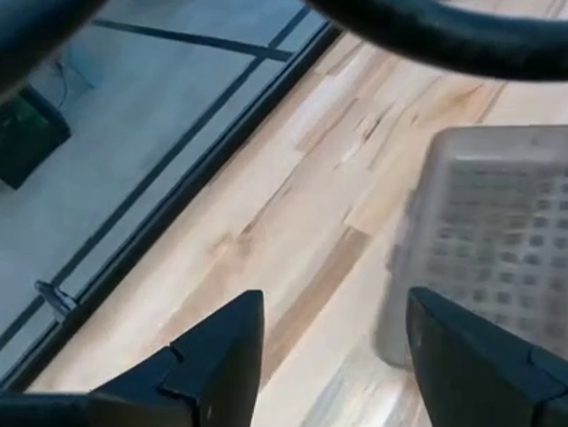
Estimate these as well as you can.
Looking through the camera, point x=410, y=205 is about 406 mm away.
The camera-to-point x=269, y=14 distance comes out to 2611 mm.
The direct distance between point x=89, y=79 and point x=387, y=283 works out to 3093 mm.
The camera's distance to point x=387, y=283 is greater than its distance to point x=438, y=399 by 283 mm.
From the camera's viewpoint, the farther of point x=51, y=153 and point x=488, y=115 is point x=51, y=153.
